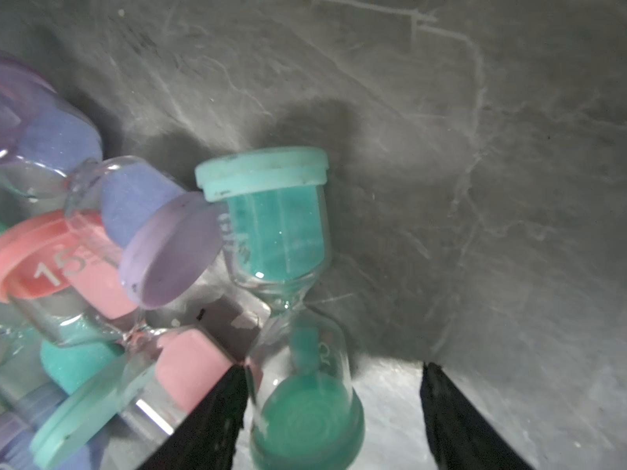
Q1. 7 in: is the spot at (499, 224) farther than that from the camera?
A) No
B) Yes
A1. A

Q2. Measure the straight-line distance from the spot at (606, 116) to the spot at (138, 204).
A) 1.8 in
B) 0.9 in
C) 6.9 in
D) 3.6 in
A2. C

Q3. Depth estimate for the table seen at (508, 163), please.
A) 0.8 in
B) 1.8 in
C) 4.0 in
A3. C

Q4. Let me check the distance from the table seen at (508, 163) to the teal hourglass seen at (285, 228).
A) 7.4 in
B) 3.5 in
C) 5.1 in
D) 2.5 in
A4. B

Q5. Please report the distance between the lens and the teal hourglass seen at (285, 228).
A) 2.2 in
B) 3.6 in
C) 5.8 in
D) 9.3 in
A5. B

